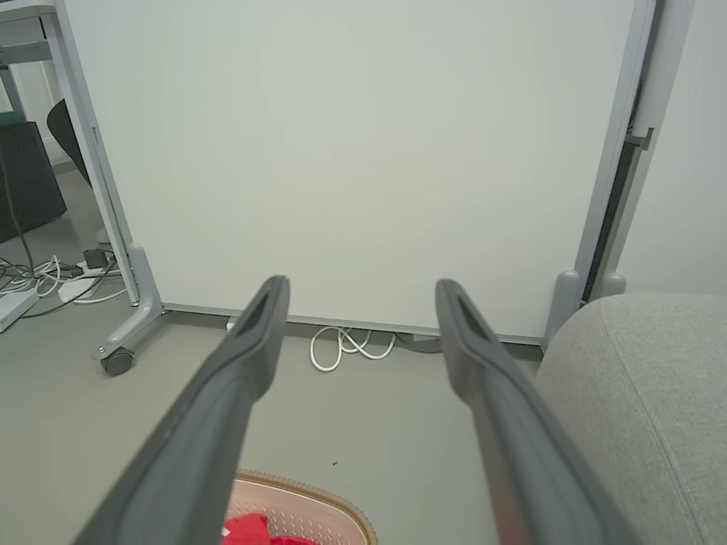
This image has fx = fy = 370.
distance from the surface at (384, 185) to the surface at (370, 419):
0.444 m
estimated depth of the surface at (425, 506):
0.559 m
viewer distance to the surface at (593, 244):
0.666 m
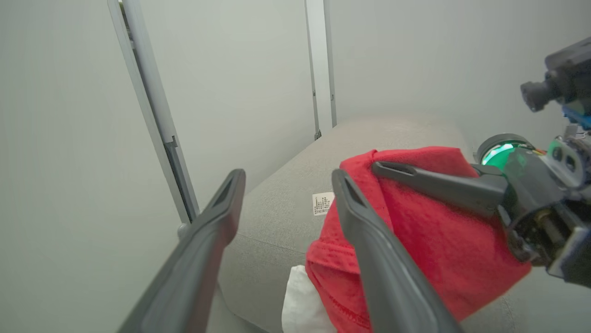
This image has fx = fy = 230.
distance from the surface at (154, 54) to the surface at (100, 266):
0.532 m
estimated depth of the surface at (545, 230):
0.112 m
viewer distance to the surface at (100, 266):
0.495 m
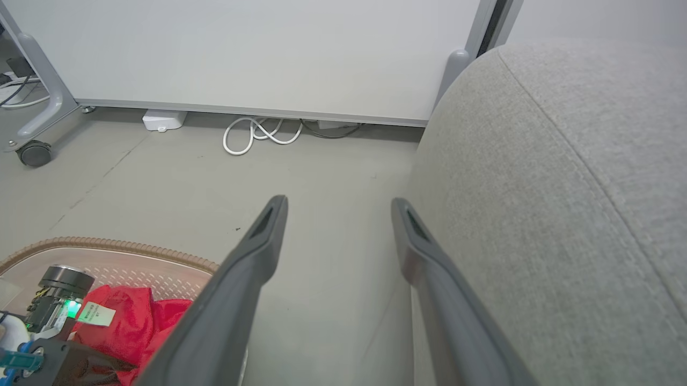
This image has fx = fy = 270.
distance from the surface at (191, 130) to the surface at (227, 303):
0.760 m
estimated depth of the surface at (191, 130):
0.698 m
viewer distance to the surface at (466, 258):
0.179 m
